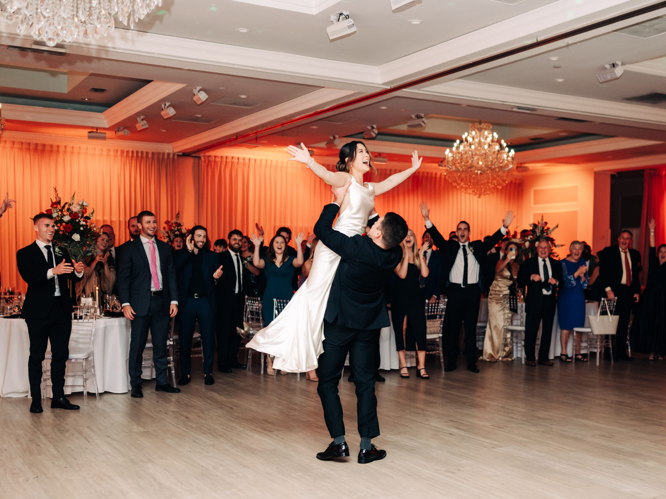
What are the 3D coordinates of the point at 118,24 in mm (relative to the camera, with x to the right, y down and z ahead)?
(-1946, -2046, 6195)

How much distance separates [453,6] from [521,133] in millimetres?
8166

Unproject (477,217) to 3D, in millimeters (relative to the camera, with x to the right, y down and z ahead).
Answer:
(3547, -774, 16587)

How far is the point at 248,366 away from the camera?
8.49 metres

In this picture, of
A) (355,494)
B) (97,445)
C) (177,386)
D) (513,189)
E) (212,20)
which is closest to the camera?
(355,494)

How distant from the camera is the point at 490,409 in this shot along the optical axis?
6.36 meters

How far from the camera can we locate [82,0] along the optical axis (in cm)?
408

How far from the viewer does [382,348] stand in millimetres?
8265

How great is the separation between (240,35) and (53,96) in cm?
520

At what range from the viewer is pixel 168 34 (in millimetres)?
6510

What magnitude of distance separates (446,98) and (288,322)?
4.59 metres

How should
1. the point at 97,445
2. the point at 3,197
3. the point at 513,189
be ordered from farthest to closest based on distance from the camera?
the point at 513,189
the point at 3,197
the point at 97,445

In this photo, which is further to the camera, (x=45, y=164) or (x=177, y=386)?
(x=45, y=164)

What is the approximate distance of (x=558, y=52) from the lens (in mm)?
6689

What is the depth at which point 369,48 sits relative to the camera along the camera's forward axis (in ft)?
22.6

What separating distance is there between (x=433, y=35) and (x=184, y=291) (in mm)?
3761

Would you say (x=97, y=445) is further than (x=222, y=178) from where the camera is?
No

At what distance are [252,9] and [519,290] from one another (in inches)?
228

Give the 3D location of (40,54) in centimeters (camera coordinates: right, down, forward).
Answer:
(-290, -194, 679)

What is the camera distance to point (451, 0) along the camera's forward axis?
552 centimetres

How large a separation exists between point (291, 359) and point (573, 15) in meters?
3.54

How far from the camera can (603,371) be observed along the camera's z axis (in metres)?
8.49

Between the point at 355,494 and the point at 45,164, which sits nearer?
the point at 355,494
